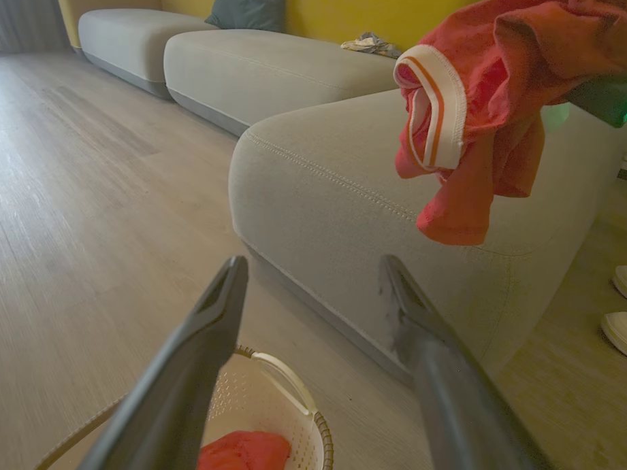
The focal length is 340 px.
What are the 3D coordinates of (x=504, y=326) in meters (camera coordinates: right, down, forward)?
(0.229, 0.111, 0.396)

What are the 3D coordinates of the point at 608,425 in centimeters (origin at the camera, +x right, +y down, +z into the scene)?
(52.8, 34.2, 56.4)

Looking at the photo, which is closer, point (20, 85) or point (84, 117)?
point (84, 117)

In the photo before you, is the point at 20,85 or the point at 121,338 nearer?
the point at 121,338

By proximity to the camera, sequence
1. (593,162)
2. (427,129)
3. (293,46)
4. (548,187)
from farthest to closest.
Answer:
(293,46) > (593,162) > (548,187) > (427,129)

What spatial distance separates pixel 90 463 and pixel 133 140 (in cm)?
149.8

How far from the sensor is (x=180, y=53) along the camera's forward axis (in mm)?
1388

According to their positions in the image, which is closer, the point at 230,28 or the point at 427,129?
the point at 427,129

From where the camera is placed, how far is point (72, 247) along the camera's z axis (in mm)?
813

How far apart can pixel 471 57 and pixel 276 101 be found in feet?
3.099

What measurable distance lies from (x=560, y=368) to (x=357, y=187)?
1.928 ft

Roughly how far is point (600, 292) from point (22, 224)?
5.039ft

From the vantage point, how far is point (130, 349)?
609mm

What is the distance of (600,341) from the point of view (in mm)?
719

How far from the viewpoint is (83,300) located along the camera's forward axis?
0.689 m

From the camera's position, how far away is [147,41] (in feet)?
5.043

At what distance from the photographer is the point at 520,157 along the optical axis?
8.75 inches

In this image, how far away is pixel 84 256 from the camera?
0.789 meters

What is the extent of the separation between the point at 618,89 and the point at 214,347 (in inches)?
9.73

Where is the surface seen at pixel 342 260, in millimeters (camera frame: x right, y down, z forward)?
(43, 39, 500)

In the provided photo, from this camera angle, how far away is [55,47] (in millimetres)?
2640

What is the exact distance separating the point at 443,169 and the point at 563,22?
0.338ft

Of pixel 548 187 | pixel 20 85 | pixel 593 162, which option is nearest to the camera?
pixel 548 187
